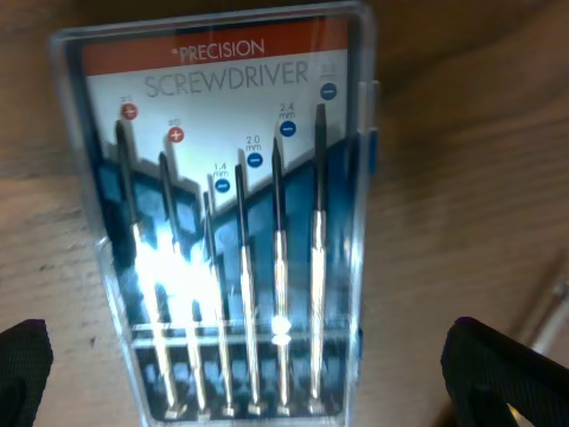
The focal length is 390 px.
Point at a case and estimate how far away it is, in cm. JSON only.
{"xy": [216, 101], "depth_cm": 9.9}
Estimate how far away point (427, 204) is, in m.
0.112
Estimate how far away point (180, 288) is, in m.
0.115
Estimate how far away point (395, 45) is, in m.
0.095
